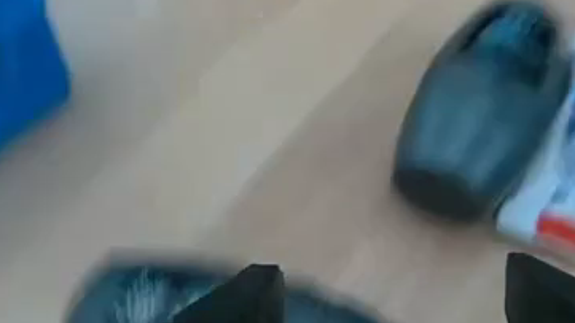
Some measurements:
Pixel (16, 299) has a depth from the camera of 179 millimeters.
Pixel (0, 29) lies at roughly 176 millimeters from the camera.
Pixel (515, 45) is at a depth of 172 millimeters.
The estimated depth of pixel (335, 26) from the camera is 228 millimeters.
From where the picture was taken, pixel (375, 179) is about 188 millimeters away.
